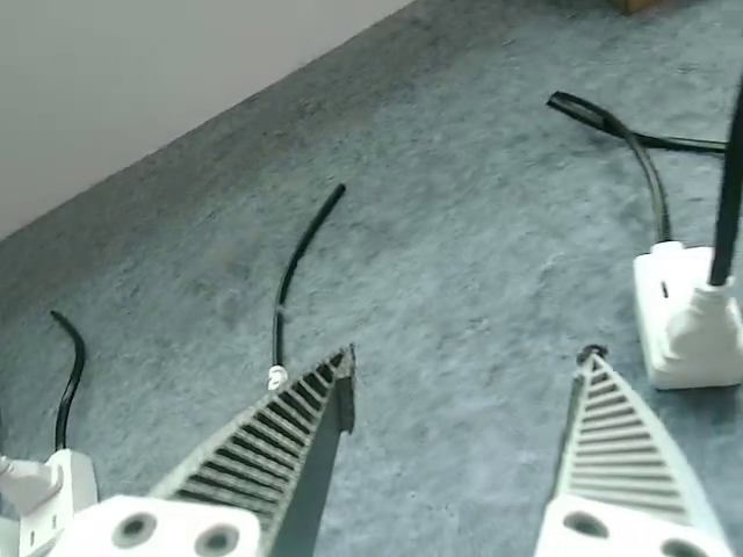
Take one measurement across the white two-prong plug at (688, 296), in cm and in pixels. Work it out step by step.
True size ≈ 5.1 cm
Edges: (685, 248), (694, 386)
Size in the image = √((694 − 685)² + (386 − 248)²) = 138 px
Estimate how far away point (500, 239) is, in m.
0.257
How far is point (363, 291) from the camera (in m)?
0.271
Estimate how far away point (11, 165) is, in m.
0.420
